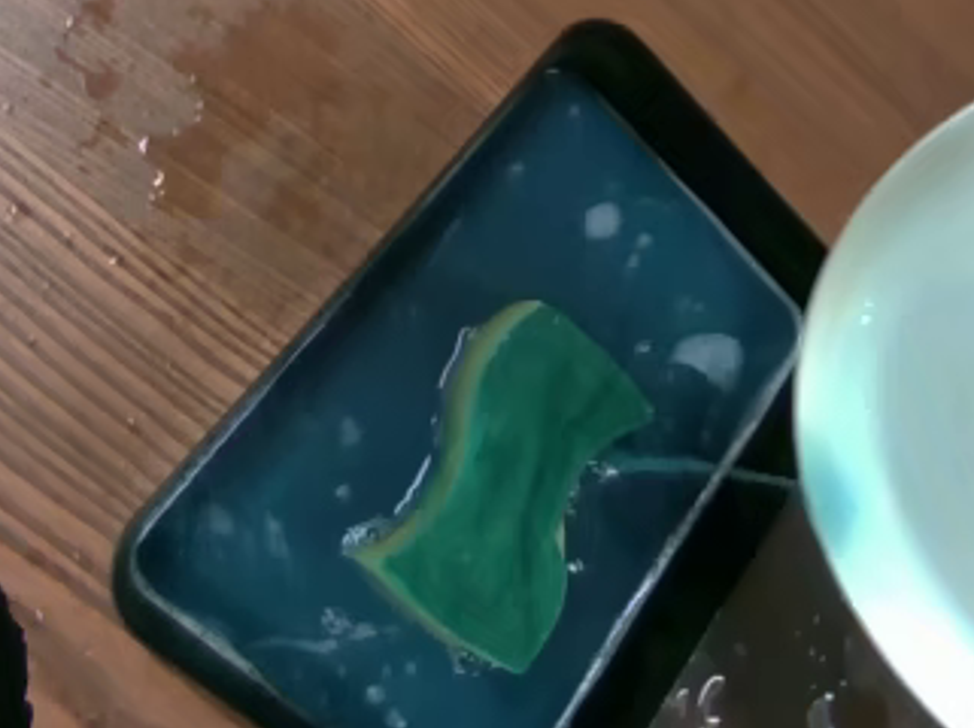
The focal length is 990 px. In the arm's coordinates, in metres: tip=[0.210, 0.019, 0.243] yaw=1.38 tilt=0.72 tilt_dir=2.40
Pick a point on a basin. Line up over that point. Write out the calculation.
Basin: pixel (304, 432)
Spot straight below the gripper: (191, 478)
Error right in the picture ≈ 0.037 m
Error up in the picture ≈ 0.016 m
Picture right, in the arm's axes = (cos(yaw), sin(yaw)) = (cos(1.38), sin(1.38)) = (0.190, 0.982)
Picture up, in the arm's axes = (-sin(yaw), cos(yaw)) = (-0.982, 0.190)
Move = error right × picture right + error up × picture up = 0.037 × (0.190, 0.982) + 0.016 × (-0.982, 0.190) = (-0.009, 0.039) m
New position = tip + move = (0.210, 0.019) + (-0.009, 0.039) = (0.201, 0.058) m
Distance to move = √((-0.009)² + 0.039²) = 0.040 m
Lined up to begin with (within 0.02 m)? 0.040 ≥ 0.02, so no
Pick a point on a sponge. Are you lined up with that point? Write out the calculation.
Sponge: pixel (508, 477)
Spot straight below the gripper: (191, 478)
Error right in the picture ≈ 0.113 m
Error up in the picture ≈ -0.001 m
Picture right, in the arm's axes = (cos(yaw), sin(yaw)) = (cos(1.38), sin(1.38)) = (0.190, 0.982)
Picture up, in the arm's axes = (-sin(yaw), cos(yaw)) = (-0.982, 0.190)
Move = error right × picture right + error up × picture up = 0.113 × (0.190, 0.982) + (-0.001) × (-0.982, 0.190) = (0.022, 0.111) m
New position = tip + move = (0.210, 0.019) + (0.022, 0.111) = (0.232, 0.130) m
Distance to move = √(0.022² + 0.111²) = 0.113 m
Lined up (within 0.02 m)? 0.113 ≥ 0.02, so no
